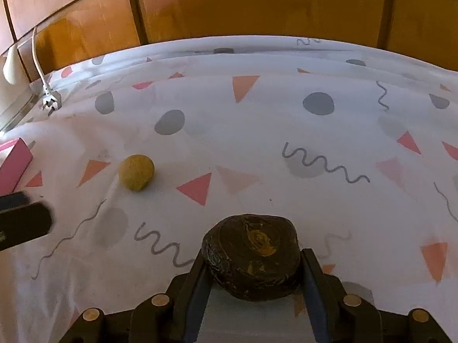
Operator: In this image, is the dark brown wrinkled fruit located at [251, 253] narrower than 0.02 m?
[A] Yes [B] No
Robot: [B] No
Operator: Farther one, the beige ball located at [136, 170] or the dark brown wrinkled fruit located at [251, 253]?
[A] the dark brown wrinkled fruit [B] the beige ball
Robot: [B] the beige ball
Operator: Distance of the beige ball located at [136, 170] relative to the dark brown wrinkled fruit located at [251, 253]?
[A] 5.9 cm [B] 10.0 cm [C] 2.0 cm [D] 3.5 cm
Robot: [B] 10.0 cm
